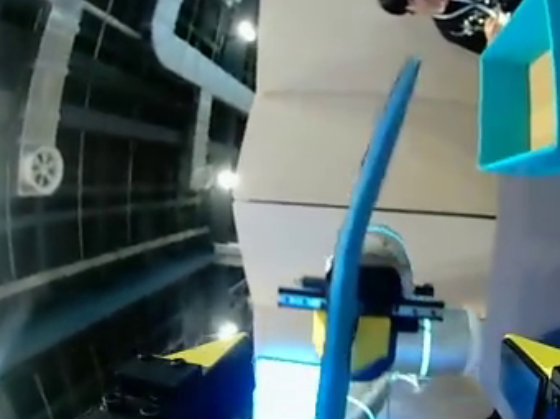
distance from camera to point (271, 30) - 186 centimeters.
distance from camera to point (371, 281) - 27 centimeters.
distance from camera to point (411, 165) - 170 centimeters.
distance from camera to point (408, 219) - 166 centimeters.
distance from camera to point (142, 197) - 545 centimeters.
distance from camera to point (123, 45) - 441 centimeters.
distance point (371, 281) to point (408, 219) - 151 centimeters.
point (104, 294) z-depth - 466 centimeters.
